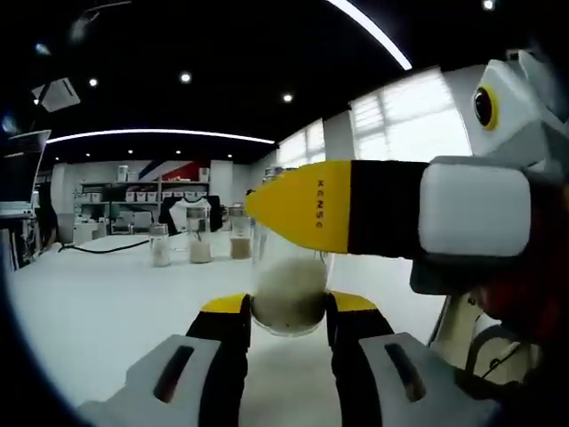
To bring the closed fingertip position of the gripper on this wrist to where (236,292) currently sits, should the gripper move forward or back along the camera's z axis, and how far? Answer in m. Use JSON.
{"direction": "forward", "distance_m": 0.101}

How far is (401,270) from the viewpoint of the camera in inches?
10.37

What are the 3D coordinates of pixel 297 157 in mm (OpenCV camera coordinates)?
(158, -1178, 3873)

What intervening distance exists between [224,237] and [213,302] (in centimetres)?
81.6

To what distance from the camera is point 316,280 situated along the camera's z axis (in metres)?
0.089

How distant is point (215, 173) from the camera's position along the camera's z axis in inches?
196.16

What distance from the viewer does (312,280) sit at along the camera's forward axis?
8.8 cm

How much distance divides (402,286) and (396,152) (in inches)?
94.68

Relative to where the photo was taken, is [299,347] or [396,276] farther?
[396,276]

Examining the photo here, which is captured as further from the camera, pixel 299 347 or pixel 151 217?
pixel 151 217

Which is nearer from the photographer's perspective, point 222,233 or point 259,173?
point 222,233

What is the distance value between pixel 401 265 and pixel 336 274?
13.1cm

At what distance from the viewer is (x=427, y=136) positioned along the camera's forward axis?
65.79 inches

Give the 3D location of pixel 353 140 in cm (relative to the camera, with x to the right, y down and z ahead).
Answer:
(97.1, -108.9, 260.0)

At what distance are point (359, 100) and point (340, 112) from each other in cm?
42.9

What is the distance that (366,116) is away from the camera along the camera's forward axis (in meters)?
2.374

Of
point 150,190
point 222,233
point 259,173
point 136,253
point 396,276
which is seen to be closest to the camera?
point 396,276

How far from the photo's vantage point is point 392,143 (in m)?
2.104

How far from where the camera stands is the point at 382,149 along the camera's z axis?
224.0 centimetres

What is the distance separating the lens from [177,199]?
1.146m

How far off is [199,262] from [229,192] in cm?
506.9

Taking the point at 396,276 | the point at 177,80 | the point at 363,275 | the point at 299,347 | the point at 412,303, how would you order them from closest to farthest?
the point at 299,347 < the point at 412,303 < the point at 396,276 < the point at 363,275 < the point at 177,80

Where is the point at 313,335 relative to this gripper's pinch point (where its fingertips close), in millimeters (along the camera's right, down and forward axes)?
(22, 52, 5)

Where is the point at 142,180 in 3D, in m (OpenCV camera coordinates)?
(-4.025, -0.874, 3.878)

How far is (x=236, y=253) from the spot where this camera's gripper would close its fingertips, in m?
0.312

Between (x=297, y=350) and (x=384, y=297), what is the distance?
0.128m

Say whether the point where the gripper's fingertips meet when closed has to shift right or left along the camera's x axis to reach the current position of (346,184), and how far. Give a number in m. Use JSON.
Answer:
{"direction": "right", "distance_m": 0.019}
